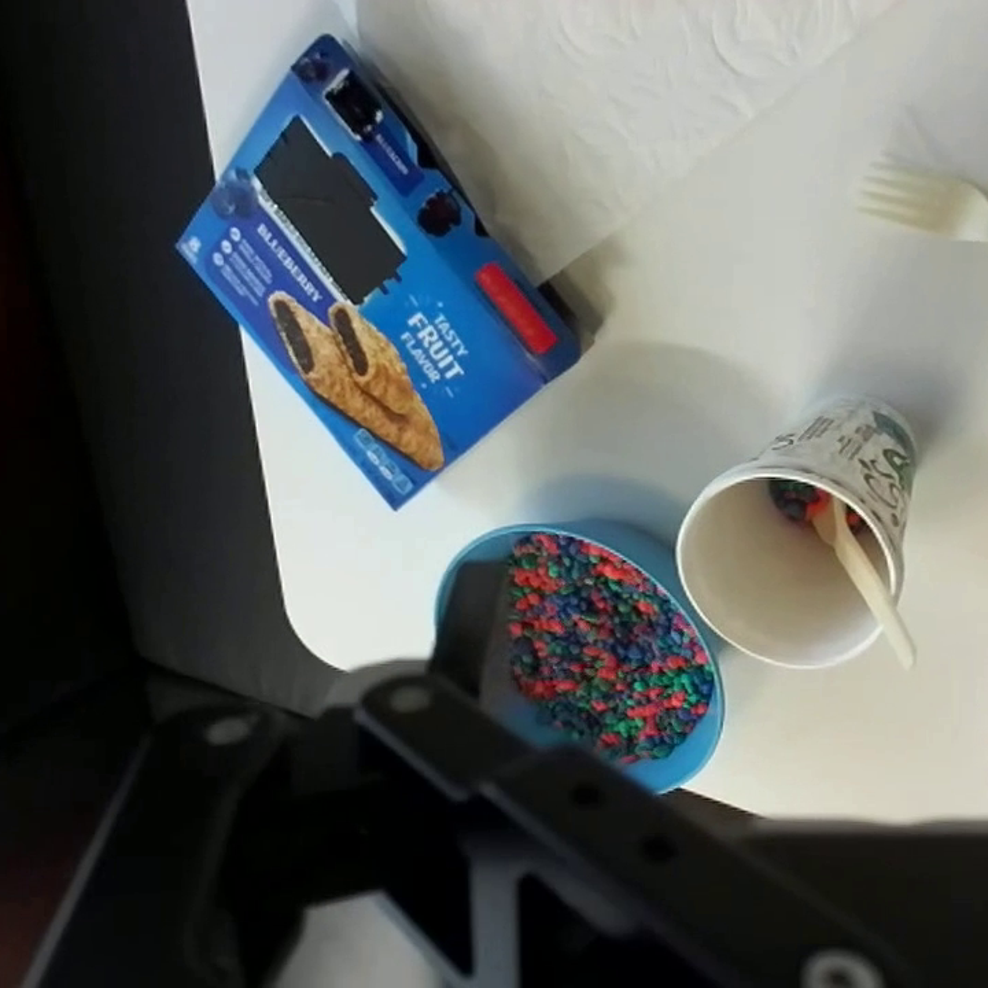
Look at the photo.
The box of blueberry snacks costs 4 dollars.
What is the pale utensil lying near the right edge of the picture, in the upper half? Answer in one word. Fork
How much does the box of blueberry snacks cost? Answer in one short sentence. The box of blueberry snacks costs 4 dollars.
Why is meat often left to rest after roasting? To help it keep its juices
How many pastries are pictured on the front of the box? Two pastries
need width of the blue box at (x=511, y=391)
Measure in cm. 20 centimetres
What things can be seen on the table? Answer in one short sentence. There is a blue box, a blue bowl of colourful bits, a paper cup with a utensil in it, a pale fork and a white paper towel.
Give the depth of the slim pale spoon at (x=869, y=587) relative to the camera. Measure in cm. 39 centimetres
